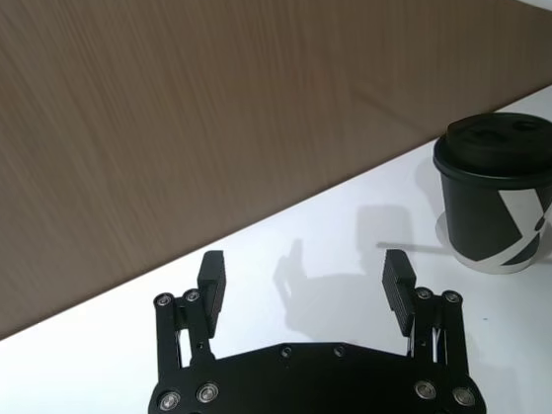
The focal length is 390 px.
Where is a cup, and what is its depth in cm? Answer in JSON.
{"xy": [503, 163], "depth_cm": 24.7}
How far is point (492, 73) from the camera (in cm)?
51.0
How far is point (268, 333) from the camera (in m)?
0.292
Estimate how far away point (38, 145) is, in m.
0.304
